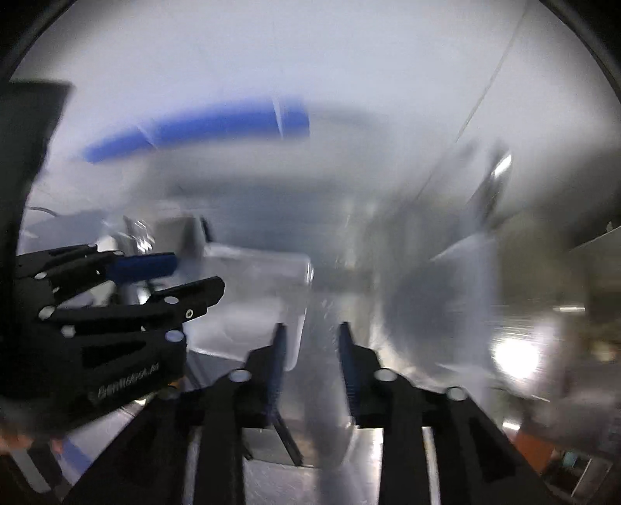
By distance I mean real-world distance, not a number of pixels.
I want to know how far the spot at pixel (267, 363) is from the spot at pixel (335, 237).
Roughly 18.1 cm.
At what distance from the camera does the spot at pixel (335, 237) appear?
Roughly 24.9 cm.
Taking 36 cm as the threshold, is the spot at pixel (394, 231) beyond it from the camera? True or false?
False.
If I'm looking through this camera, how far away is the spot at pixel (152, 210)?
Roughly 25.9 cm.
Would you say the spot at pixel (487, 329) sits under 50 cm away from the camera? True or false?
True.
